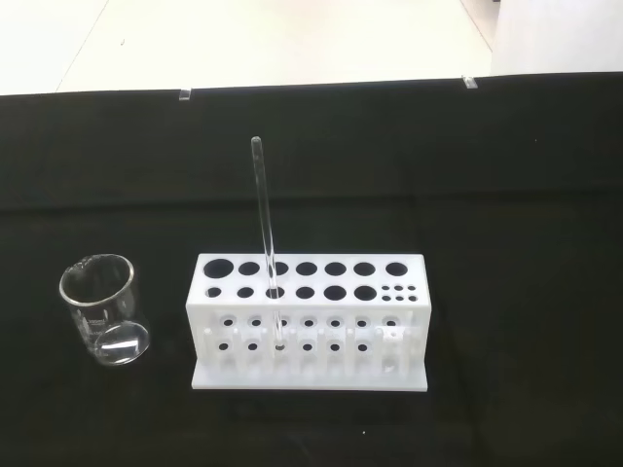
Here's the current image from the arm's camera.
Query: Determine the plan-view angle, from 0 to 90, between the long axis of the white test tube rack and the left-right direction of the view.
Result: 2 degrees.
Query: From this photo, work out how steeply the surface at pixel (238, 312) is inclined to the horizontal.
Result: 84 degrees.
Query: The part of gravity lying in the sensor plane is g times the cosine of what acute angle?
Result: 41 degrees.
